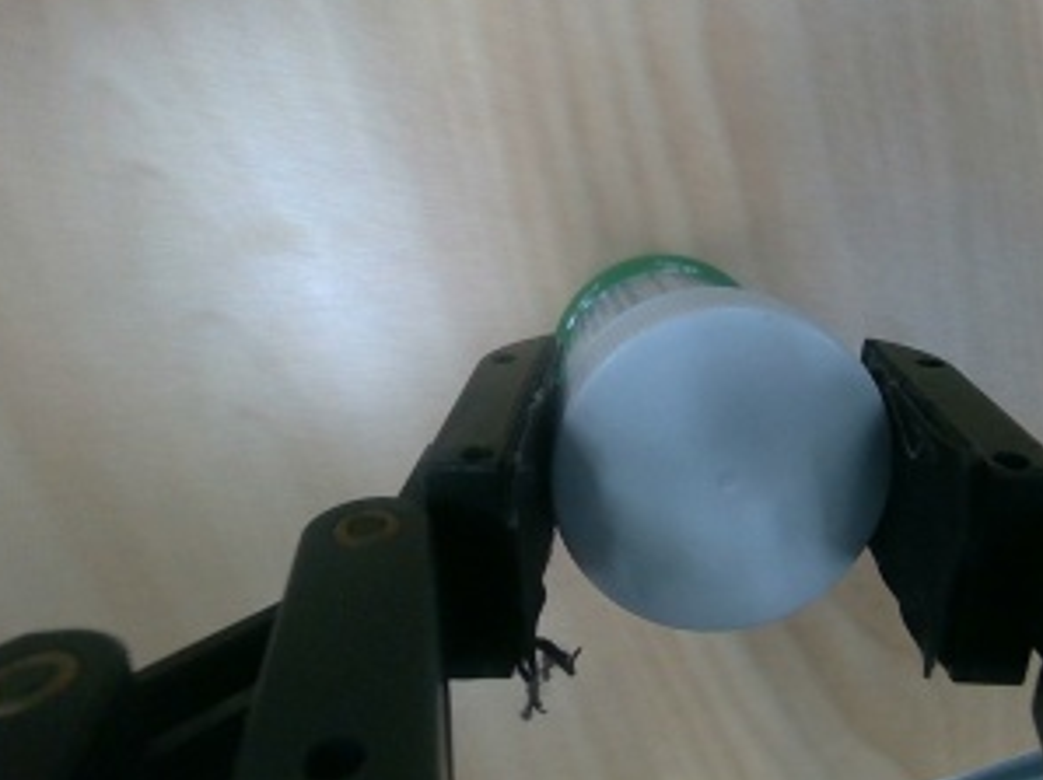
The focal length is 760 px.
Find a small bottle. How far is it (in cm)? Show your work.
Position in the image: (715, 456)
Edge pixels: (711, 632), (732, 282)
Apparent span = √((732 − 711)² + (632 − 282)²) = 351 px
True span ≈ 4.2 cm
Depth = focal length × true span ÷ apparent span = 760 × 4.2 ÷ 351 = 9.1 cm
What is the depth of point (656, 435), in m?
0.087
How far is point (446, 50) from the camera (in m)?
0.140
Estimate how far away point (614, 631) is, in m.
0.177
